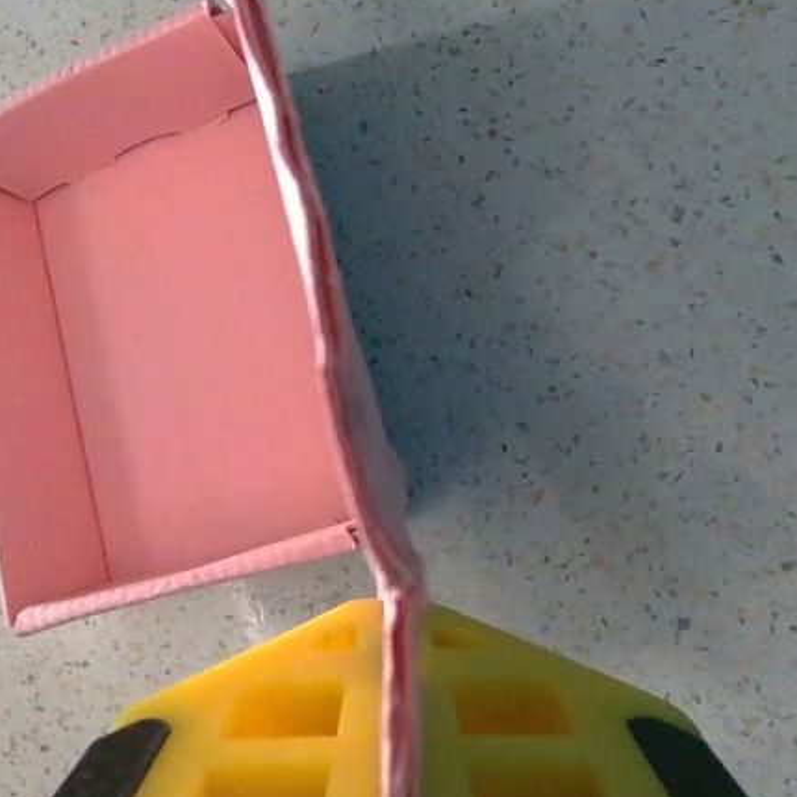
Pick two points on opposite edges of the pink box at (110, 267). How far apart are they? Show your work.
Physical size ≈ 15.0 cm
Edges: (62, 74), (190, 587)
Size in pixels = √((190 − 62)² + (587 − 74)²) = 529 px
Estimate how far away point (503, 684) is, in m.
0.071
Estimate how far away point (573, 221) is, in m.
0.209
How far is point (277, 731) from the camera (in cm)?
7.3
